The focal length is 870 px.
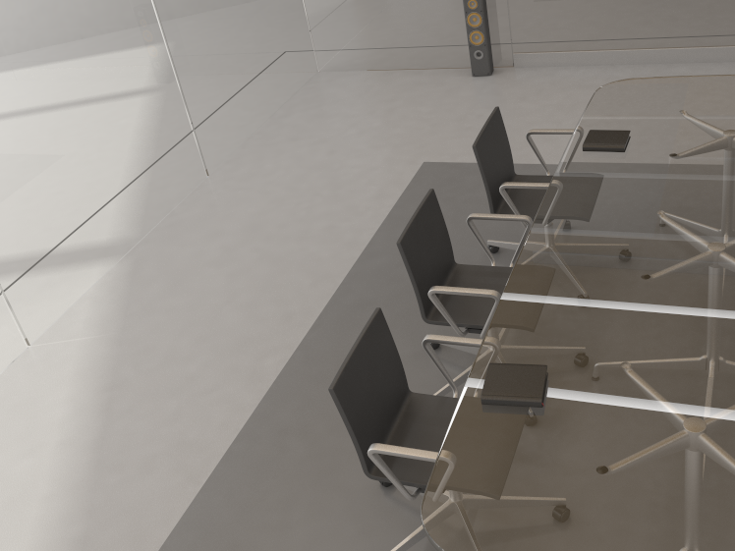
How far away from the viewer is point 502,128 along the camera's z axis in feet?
13.9

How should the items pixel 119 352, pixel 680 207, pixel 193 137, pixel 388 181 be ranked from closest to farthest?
pixel 680 207
pixel 119 352
pixel 388 181
pixel 193 137

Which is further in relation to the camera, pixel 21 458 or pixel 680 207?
pixel 21 458

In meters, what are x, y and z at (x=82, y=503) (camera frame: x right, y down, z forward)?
(-1.18, 0.94, 3.64)

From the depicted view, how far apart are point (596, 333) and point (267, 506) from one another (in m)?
1.47

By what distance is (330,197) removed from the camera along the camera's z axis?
215 inches

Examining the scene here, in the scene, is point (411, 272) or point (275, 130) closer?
point (411, 272)

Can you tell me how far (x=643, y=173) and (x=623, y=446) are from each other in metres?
1.55

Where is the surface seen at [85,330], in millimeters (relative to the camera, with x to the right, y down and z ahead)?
(-1515, 295, 4719)

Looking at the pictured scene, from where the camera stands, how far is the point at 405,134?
606cm

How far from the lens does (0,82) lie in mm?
4364

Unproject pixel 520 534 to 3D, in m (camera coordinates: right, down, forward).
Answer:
(0.39, 0.65, 2.22)

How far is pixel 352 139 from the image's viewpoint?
614 cm

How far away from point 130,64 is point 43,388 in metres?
2.04

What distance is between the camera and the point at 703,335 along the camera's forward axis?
271cm

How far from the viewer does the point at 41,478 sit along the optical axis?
381cm

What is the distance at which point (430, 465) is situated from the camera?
113 inches

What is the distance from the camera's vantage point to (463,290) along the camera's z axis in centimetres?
327

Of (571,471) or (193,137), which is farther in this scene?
(193,137)

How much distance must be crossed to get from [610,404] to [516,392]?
0.89 ft

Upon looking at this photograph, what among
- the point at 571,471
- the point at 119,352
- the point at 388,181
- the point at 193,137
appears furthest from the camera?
the point at 193,137

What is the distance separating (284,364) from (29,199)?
1675mm

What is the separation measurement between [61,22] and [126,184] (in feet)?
3.38
